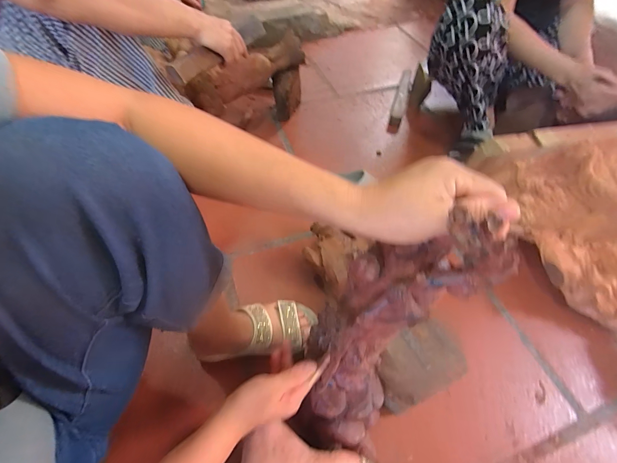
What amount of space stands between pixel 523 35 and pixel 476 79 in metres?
0.166

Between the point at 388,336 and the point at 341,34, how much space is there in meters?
1.349

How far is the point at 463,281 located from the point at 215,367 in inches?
18.14

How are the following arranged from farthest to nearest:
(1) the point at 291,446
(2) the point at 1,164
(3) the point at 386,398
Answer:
(3) the point at 386,398 → (1) the point at 291,446 → (2) the point at 1,164

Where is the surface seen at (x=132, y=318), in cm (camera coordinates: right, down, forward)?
(-14.0, 6.9, 24.2)

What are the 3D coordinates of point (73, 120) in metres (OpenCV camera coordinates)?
(-0.142, -0.067, 0.183)

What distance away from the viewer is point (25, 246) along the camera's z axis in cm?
16.8

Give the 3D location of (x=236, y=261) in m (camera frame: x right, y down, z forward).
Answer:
(-0.161, 0.067, 0.683)

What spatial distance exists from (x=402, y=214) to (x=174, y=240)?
0.168 metres

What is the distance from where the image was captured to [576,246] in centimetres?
58.8

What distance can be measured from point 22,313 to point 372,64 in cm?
125.5

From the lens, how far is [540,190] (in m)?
0.609

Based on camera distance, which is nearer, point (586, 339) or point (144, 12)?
point (144, 12)

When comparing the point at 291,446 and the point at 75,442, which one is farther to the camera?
the point at 291,446

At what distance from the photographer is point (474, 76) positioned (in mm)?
609

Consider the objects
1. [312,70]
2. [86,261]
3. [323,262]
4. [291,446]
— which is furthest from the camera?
[312,70]

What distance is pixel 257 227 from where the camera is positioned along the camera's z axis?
776 mm

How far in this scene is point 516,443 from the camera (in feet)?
1.606

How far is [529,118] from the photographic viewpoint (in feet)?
2.623

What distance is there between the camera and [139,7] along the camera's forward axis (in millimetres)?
472

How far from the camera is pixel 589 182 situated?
58.4 centimetres

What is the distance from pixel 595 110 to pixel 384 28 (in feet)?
3.144

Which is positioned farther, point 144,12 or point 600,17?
point 600,17
